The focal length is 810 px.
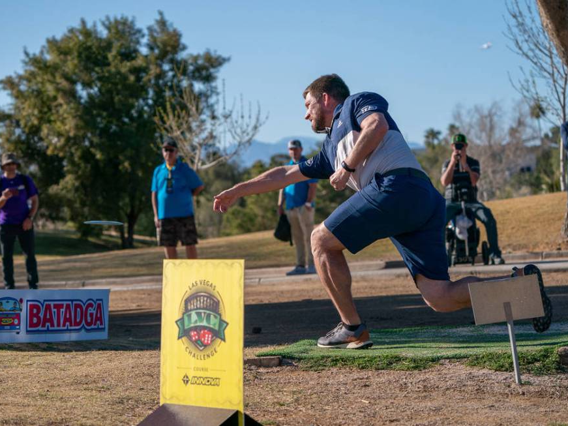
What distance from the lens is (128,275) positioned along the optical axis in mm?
19133

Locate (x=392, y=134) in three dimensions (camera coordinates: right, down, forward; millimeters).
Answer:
(730, -529, 5430)

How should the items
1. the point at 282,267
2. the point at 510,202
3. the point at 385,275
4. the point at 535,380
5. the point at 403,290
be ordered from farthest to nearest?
the point at 510,202
the point at 282,267
the point at 385,275
the point at 403,290
the point at 535,380

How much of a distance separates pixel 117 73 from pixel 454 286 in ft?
137

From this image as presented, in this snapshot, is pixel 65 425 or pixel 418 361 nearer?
pixel 65 425

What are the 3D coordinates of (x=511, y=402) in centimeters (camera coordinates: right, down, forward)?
(131, 109, 466)

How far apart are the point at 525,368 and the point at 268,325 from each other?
4.05 metres

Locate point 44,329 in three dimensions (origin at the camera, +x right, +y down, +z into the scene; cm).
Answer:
(-220, 107, 741)

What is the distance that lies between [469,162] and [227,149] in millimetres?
32438

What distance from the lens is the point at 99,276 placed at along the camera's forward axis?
62.6 ft

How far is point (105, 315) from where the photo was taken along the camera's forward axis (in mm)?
7728

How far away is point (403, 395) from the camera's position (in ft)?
16.1

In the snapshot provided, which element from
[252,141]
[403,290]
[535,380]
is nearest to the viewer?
[535,380]

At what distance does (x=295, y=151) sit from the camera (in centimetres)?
1425

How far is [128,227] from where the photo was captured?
149 feet

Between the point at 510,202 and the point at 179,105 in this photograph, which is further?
the point at 179,105

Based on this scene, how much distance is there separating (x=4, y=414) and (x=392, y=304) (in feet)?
21.9

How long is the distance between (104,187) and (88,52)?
25.3 feet

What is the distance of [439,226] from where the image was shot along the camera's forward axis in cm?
549

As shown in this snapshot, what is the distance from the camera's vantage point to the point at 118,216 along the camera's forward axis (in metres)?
46.9

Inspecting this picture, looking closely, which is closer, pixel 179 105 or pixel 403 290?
pixel 403 290

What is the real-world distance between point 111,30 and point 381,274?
1420 inches

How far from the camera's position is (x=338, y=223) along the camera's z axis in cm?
547
